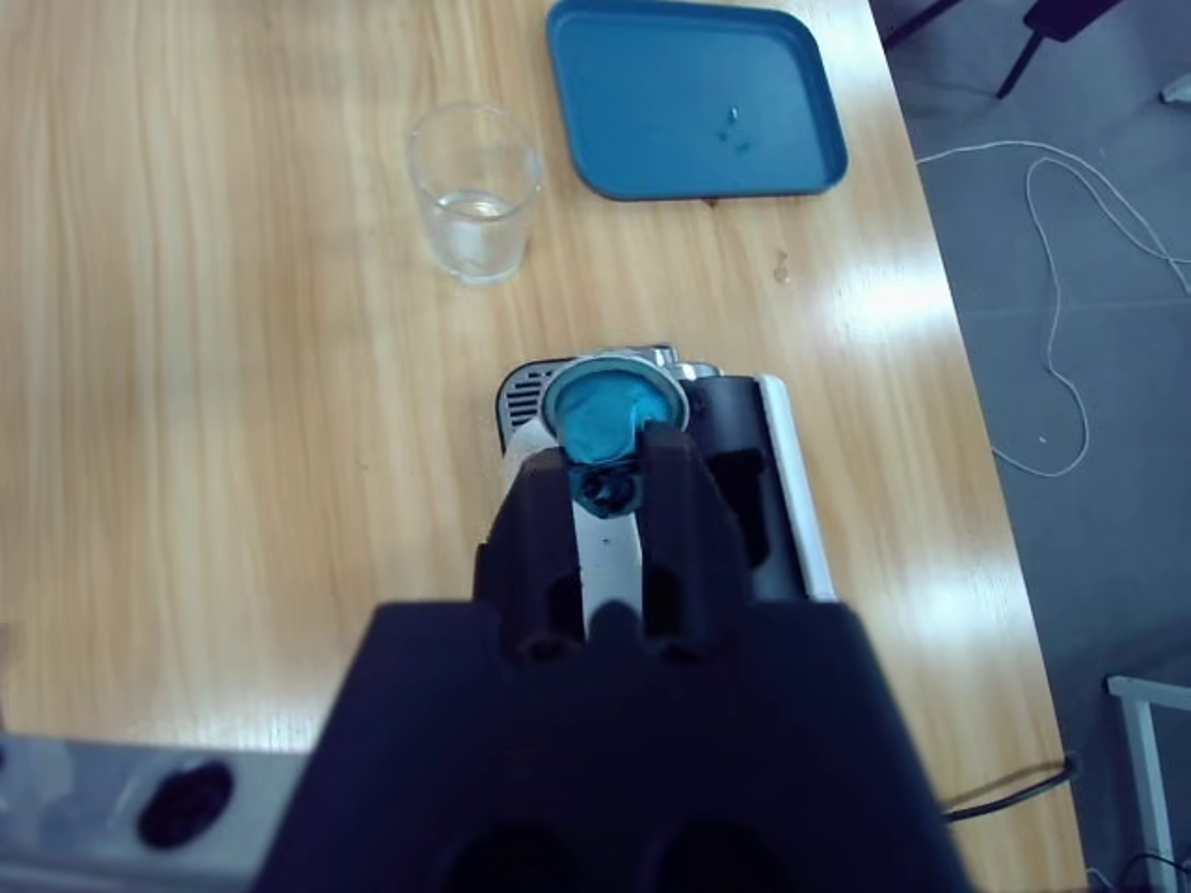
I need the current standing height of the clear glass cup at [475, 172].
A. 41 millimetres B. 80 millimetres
B
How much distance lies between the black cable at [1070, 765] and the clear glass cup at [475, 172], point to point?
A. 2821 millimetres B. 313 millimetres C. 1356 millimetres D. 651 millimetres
D
